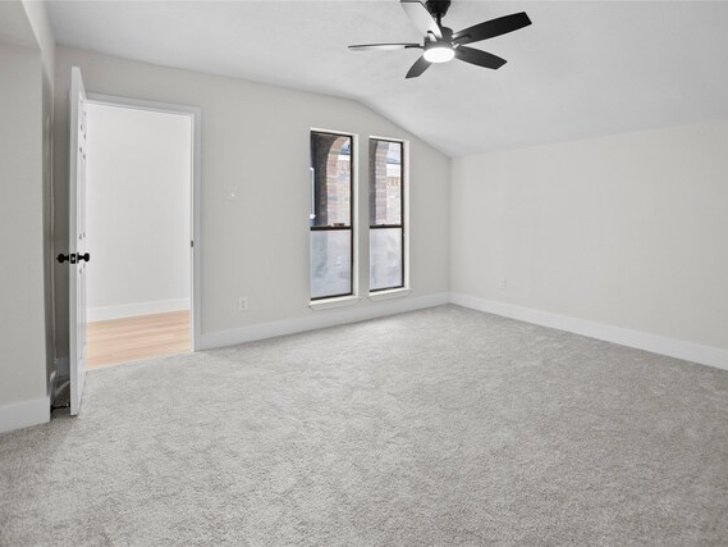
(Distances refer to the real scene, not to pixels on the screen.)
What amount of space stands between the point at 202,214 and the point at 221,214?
171mm

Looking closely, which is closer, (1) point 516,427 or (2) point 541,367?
(1) point 516,427

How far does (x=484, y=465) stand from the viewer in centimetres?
218

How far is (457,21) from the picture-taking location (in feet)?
9.66

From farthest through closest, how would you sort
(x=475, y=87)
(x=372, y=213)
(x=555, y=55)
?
(x=372, y=213)
(x=475, y=87)
(x=555, y=55)

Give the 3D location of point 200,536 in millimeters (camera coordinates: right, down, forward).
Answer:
(-604, 969, 1722)

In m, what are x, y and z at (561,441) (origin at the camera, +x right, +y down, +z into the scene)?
(1.04, 0.88, 2.41)

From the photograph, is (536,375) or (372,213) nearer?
(536,375)

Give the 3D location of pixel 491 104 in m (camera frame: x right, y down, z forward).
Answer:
(1.16, -1.53, 4.16)

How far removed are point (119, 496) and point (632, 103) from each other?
4.13m

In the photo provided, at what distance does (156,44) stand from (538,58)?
2.72m

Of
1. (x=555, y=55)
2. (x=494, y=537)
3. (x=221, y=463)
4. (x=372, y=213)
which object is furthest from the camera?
(x=372, y=213)

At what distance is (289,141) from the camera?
4458mm

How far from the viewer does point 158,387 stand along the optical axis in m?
3.23

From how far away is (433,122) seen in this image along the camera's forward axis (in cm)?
491

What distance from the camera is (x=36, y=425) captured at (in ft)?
8.56

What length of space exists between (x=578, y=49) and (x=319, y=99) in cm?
246

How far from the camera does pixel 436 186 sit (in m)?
5.74

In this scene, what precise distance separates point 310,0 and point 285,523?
2721 millimetres

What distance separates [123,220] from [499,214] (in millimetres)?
4375

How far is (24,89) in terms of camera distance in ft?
8.24

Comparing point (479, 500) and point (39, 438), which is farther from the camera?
point (39, 438)

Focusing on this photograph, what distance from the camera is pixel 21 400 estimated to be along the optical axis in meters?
2.58
